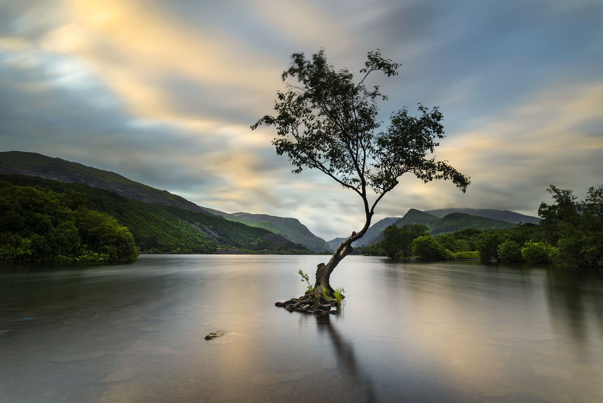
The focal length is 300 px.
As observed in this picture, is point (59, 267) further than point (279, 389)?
Yes

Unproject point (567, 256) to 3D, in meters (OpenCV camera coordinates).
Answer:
(66.54, 13.62, 74.62)

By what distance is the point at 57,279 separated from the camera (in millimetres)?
33219

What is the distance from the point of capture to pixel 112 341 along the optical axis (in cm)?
1097

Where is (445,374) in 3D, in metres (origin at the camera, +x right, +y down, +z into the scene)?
(3.86, 4.63, 7.98)

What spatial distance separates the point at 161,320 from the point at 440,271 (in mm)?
56157

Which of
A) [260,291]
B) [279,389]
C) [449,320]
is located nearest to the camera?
[279,389]

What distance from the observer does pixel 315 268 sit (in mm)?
71438

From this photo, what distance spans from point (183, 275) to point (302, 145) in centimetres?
3519

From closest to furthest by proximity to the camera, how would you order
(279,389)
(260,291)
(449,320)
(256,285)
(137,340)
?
(279,389) < (137,340) < (449,320) < (260,291) < (256,285)

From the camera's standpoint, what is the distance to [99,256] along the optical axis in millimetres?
77250

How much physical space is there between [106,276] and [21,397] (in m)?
39.1

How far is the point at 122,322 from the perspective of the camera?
14.1 metres

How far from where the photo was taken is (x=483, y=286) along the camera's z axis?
33094mm

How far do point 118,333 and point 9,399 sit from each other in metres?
6.17

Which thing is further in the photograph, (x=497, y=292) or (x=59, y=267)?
(x=59, y=267)

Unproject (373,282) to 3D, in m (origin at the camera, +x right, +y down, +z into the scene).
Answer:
(9.27, 10.44, 38.59)

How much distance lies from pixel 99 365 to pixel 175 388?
3214 mm

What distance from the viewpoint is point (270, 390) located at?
679 cm

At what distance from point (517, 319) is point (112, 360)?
61.3 feet

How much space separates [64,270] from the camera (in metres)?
45.5

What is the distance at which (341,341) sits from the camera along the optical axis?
11.3m

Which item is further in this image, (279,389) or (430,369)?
(430,369)
